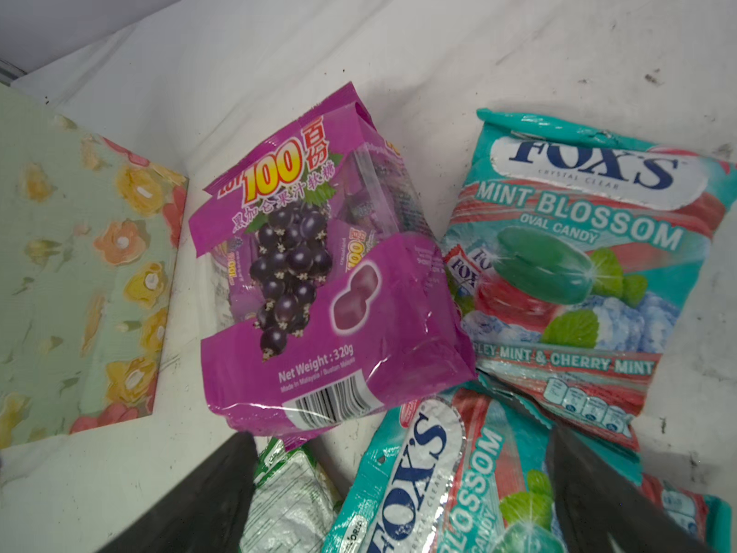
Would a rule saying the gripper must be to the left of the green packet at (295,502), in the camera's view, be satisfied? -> no
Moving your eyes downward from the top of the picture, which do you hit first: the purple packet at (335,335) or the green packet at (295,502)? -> the purple packet
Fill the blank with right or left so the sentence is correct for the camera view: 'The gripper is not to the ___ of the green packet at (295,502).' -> left
